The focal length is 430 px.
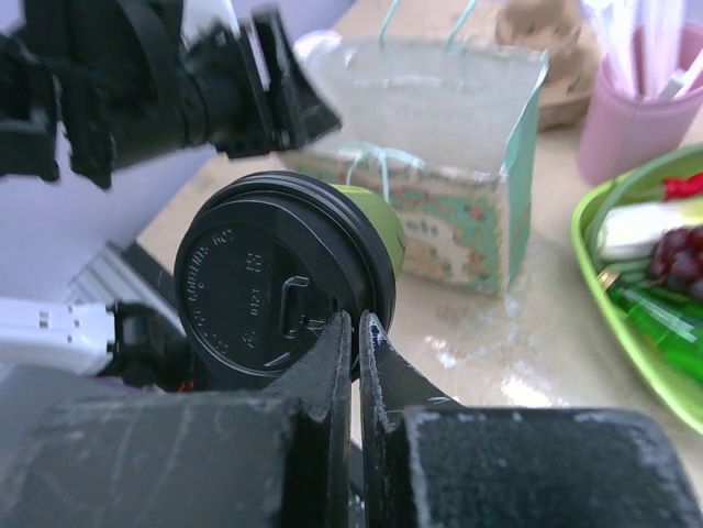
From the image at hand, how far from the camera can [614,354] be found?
18.18 inches

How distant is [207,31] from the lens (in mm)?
276

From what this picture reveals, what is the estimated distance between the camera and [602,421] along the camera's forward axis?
32 millimetres

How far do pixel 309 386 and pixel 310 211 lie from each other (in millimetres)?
73

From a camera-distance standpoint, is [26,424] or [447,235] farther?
[26,424]

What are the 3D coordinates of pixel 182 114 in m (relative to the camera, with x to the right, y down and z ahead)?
(-0.109, -0.096, 0.264)

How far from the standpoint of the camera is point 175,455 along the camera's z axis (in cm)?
3.1

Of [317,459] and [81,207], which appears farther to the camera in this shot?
[81,207]

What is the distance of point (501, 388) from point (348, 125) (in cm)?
33.8

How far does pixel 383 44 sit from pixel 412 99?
0.221 feet

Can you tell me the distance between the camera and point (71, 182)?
25.77 inches

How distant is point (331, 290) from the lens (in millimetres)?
140

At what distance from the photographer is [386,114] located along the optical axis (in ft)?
1.521

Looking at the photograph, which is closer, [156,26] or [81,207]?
[156,26]

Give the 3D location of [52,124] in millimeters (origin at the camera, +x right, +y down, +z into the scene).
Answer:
(-164, -78, 227)

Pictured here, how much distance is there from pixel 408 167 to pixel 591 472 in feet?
1.007

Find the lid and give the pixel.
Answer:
(275, 284)

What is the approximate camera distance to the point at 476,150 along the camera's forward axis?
468mm
